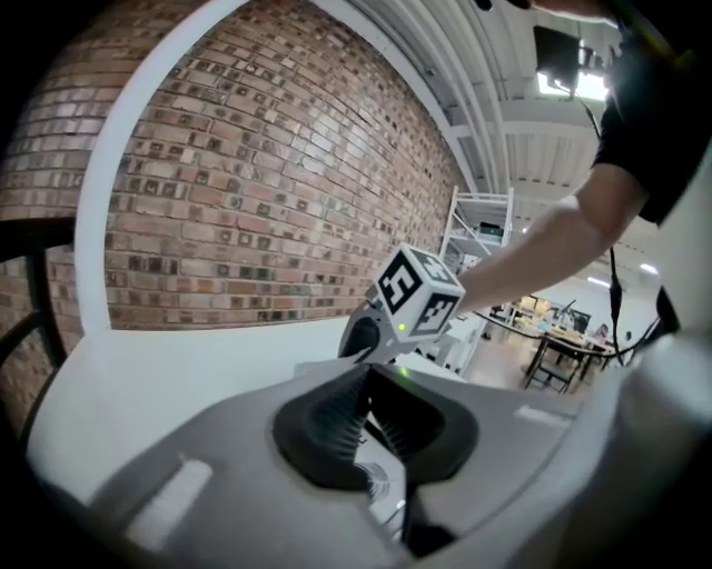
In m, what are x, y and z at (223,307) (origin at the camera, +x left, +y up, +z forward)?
(0.515, -0.094, 0.529)

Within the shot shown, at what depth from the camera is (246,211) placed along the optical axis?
511 millimetres

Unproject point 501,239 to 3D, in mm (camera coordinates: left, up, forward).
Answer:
(-1344, 410, 1288)

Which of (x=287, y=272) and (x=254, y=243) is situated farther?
(x=287, y=272)

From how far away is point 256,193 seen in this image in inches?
20.33

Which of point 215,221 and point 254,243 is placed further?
point 254,243

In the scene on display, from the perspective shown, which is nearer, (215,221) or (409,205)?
(215,221)

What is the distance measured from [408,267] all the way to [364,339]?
0.435ft

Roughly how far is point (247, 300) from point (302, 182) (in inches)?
20.86

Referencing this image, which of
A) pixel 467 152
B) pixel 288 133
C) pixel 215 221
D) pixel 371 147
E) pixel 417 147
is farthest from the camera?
pixel 467 152

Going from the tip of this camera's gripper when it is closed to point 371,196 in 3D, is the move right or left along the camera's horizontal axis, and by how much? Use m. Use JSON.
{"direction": "right", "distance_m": 0.058}

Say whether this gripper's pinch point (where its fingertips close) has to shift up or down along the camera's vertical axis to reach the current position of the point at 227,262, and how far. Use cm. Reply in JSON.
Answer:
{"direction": "up", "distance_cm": 12.5}

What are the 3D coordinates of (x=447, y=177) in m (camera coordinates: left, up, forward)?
(-0.946, 1.133, 1.503)

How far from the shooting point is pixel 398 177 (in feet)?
3.29

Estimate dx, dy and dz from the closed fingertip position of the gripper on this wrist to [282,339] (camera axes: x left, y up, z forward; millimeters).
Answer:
(203, -91, 279)

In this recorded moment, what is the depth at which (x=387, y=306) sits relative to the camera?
0.597ft

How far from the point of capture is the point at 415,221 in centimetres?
126.4

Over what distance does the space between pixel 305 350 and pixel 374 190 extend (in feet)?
2.94

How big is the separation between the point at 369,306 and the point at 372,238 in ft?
2.68

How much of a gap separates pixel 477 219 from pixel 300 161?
2.12m

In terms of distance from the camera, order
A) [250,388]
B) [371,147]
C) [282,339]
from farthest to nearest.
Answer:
[371,147]
[282,339]
[250,388]

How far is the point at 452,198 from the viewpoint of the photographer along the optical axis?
1684 mm

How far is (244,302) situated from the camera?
1.912ft

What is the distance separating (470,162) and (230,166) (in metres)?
3.16

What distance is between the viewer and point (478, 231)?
4.758 feet

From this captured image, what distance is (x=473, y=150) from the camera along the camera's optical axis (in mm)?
1798

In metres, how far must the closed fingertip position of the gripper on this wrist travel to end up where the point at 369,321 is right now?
0.12
